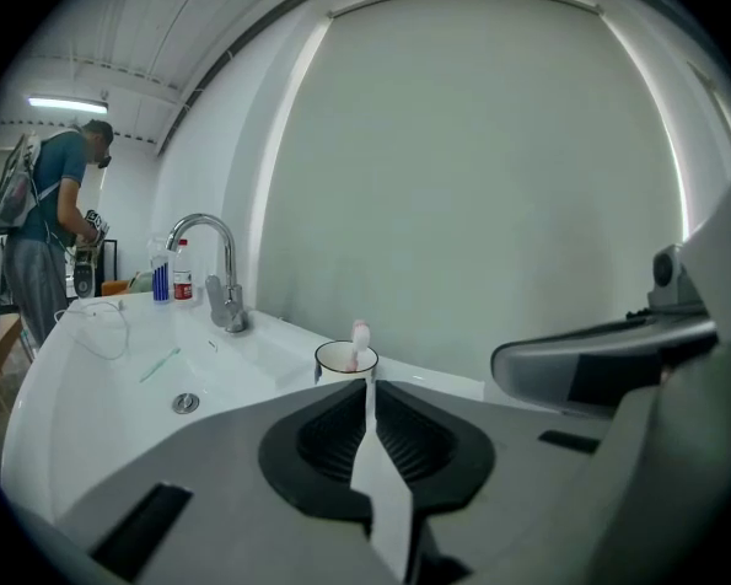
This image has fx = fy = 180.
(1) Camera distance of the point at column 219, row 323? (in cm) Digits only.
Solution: 31.8
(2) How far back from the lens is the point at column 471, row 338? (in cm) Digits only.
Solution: 40.5
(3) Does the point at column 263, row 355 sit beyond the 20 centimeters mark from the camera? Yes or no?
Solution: yes
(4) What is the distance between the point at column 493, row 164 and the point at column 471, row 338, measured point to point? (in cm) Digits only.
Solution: 43.7
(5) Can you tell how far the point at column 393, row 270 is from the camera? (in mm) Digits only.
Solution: 466
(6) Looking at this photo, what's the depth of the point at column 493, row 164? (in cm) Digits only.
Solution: 34.2
